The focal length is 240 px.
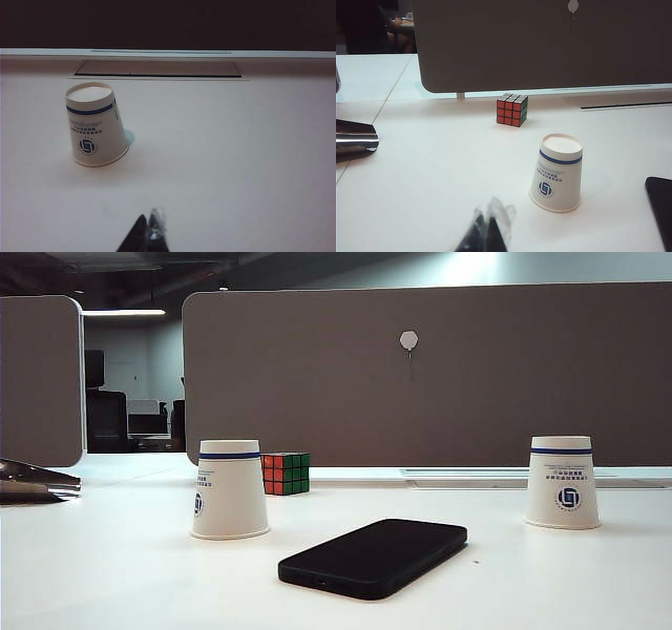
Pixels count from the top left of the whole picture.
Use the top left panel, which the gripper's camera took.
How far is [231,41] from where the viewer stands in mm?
613

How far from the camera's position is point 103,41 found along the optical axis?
615mm

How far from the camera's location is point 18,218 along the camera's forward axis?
9.42 inches

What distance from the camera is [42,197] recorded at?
262 millimetres

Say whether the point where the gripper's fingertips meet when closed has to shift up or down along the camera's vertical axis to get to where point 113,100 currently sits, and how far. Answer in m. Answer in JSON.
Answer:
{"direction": "up", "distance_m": 0.067}

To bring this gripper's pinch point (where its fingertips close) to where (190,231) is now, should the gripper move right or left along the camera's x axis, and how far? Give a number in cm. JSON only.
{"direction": "right", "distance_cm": 2.8}

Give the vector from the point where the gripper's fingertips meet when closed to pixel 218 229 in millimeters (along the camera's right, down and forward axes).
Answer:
(55, 64, 137)

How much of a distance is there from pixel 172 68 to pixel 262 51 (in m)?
0.251

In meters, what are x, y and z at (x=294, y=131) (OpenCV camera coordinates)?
(0.192, 0.010, 0.373)

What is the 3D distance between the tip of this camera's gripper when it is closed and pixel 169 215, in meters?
0.159

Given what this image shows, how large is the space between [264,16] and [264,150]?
394mm

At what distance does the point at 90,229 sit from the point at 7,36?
603 millimetres

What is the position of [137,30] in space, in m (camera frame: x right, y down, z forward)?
(-0.086, -0.236, 0.598)

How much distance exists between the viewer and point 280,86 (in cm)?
51.2

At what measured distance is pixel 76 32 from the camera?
0.602 metres

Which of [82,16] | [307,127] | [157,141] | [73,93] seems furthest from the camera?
[82,16]

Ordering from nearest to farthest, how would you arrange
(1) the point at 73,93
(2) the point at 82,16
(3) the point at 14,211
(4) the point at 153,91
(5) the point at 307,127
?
(3) the point at 14,211 → (1) the point at 73,93 → (5) the point at 307,127 → (4) the point at 153,91 → (2) the point at 82,16

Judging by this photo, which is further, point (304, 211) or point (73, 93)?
point (73, 93)

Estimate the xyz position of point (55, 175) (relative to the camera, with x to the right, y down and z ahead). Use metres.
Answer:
(-0.139, 0.061, 0.289)

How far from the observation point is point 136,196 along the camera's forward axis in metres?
0.264

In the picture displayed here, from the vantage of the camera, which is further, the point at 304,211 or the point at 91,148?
the point at 91,148

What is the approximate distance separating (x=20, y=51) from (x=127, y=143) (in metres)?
0.504

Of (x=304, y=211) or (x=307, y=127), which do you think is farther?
(x=307, y=127)

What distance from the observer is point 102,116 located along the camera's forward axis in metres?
0.276

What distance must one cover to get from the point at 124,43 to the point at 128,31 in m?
0.033

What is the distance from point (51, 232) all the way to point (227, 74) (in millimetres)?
469

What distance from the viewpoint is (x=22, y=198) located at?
26.0 centimetres
